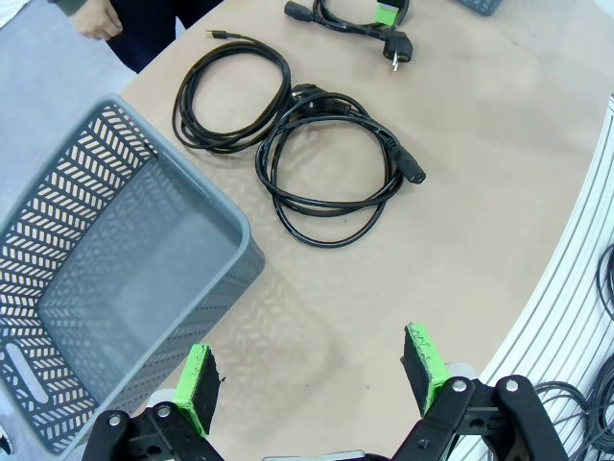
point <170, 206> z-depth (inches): 15.0
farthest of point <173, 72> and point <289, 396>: point <173, 72>
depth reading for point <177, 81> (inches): 16.6
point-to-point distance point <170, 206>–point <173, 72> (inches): 7.9
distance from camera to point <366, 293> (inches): 13.8
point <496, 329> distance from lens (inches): 13.1
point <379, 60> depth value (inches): 16.0
